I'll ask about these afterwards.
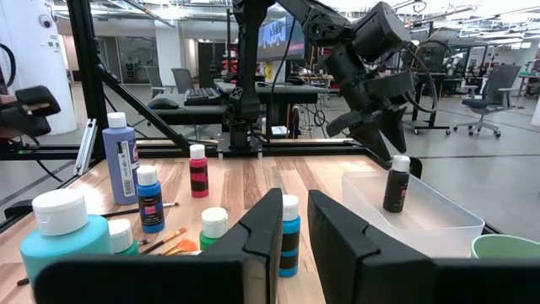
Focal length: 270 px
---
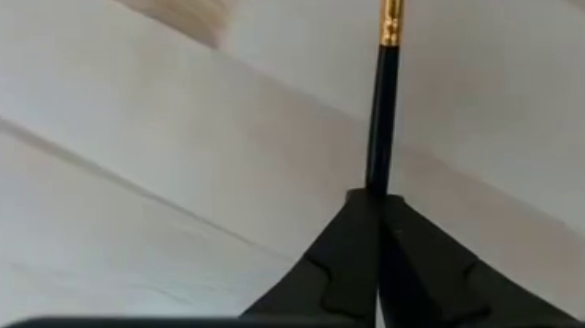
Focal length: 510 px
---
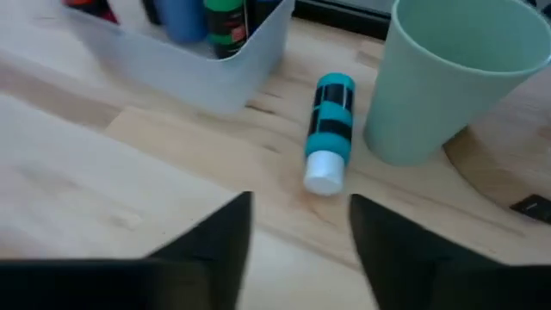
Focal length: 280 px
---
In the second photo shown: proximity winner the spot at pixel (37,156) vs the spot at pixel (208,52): spot at pixel (208,52)
